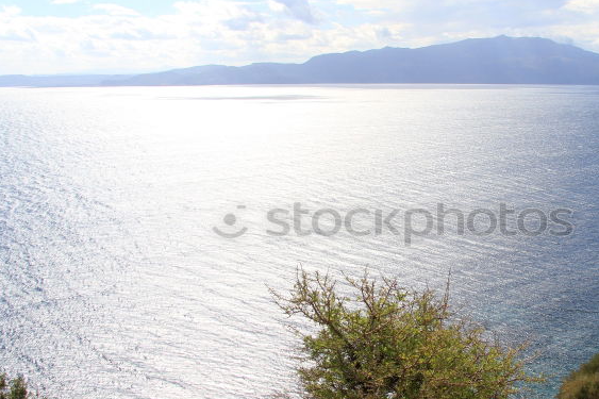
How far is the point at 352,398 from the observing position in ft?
52.2

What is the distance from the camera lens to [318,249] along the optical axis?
68.2 m

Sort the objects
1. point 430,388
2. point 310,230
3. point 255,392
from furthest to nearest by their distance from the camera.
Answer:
point 310,230, point 255,392, point 430,388

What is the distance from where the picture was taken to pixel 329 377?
16.9 metres

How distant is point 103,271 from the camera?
2643 inches

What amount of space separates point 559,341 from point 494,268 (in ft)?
49.6

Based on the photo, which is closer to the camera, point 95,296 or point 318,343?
point 318,343

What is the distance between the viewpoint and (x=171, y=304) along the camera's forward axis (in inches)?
2312

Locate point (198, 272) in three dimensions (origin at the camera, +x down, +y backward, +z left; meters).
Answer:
(8.09, -65.73, 10.61)

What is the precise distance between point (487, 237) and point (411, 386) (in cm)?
5905

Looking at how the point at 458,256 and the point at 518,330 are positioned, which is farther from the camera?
the point at 458,256

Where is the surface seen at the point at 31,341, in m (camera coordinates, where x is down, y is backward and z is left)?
(11.81, -51.99, 21.69)

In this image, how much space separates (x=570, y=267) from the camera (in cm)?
6166

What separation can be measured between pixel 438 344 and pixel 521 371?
172 inches

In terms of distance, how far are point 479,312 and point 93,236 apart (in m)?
50.1

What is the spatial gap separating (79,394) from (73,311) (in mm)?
13698

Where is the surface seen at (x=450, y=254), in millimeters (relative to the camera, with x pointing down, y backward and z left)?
(6403, -65219, -17361)

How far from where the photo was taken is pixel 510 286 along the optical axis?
57.2 m

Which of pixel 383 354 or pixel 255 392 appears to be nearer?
pixel 383 354

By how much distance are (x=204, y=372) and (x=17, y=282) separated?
26.4 meters

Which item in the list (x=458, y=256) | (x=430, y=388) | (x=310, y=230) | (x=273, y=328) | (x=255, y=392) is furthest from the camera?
(x=310, y=230)

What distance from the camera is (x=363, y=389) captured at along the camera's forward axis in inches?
642

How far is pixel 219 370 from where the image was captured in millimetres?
47289
